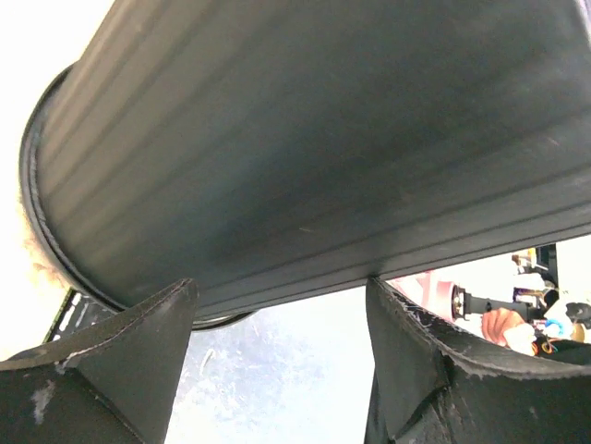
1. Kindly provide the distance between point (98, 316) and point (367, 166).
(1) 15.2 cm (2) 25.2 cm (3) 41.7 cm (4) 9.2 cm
2
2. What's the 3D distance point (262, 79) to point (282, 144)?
2.0 cm
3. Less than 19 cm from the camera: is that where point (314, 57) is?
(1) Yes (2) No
1
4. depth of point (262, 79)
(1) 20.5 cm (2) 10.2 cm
2
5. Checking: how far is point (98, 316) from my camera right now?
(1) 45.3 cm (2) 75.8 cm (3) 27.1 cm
3
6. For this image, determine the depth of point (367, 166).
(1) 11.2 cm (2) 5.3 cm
1
